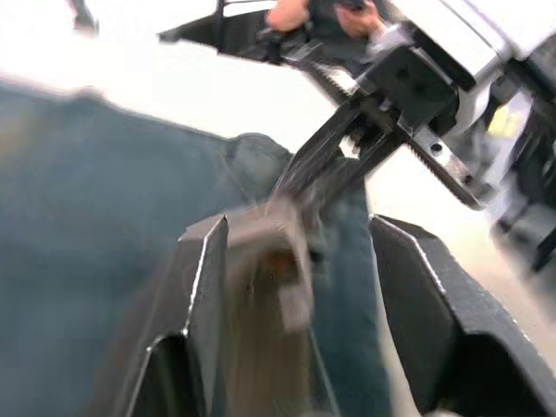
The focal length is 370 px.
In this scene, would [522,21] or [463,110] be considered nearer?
[522,21]

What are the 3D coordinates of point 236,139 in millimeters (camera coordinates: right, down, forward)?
(-40, -66, 347)

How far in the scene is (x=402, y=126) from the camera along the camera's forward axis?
0.545ft

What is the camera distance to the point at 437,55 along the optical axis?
0.465 ft

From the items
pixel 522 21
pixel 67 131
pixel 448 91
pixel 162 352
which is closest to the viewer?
pixel 162 352

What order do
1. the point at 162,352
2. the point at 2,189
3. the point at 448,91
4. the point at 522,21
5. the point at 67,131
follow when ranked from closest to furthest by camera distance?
the point at 162,352, the point at 522,21, the point at 448,91, the point at 2,189, the point at 67,131

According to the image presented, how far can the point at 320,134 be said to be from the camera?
0.182m

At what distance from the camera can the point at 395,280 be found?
0.279 ft

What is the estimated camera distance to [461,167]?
6.55 inches

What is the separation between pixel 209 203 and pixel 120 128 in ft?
0.423

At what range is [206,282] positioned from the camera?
0.232 ft

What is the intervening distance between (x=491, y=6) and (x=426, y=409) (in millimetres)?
125

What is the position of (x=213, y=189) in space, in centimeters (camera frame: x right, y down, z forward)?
(-5.0, -1.5, 28.1)

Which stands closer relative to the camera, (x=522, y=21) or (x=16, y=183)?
(x=522, y=21)

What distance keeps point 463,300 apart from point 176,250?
2.15 inches

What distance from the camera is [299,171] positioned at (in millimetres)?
183

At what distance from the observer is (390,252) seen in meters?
0.089

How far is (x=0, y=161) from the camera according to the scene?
25.4 centimetres

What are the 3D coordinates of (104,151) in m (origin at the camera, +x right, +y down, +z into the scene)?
(-0.143, -0.047, 0.294)

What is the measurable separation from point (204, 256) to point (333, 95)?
0.150 metres

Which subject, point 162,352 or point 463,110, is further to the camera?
point 463,110

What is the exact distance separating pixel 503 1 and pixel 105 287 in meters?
0.209

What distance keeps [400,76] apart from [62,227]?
206 mm
